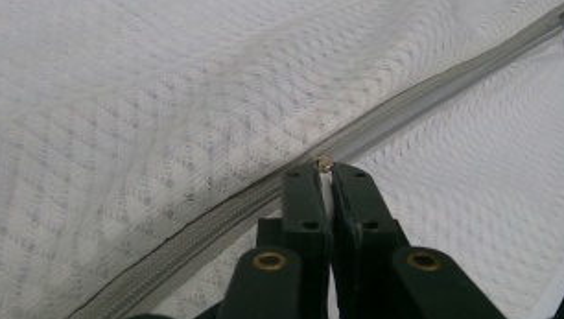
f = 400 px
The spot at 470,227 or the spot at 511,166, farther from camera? spot at 511,166
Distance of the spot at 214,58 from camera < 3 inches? No.
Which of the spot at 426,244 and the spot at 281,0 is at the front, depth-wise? spot at 426,244
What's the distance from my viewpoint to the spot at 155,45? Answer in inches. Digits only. 6.1
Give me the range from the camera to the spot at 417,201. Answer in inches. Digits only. 6.5
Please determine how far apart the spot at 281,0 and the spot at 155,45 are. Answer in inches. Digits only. 2.7
